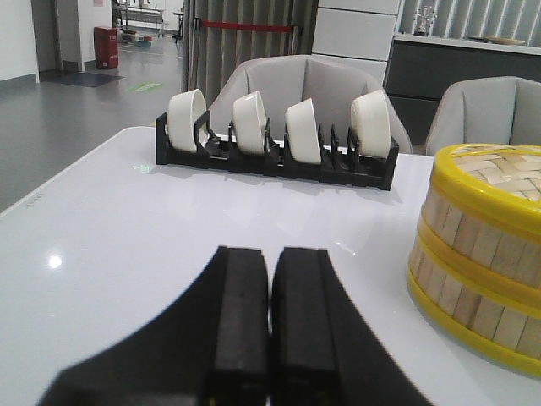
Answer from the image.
**Question:** the spot at 502,358 further from lens than the spot at 299,57
**Answer:** no

**Question:** the spot at 152,364 further from lens than the spot at 90,282
**Answer:** no

**Question:** the spot at 123,266 further from lens than the spot at 79,311
**Answer:** yes

**Question:** I want to know how far the spot at 79,311 is from the spot at 502,358.
**Answer:** 369 mm

**Question:** distance camera the spot at 177,255
**Answer:** 467 mm

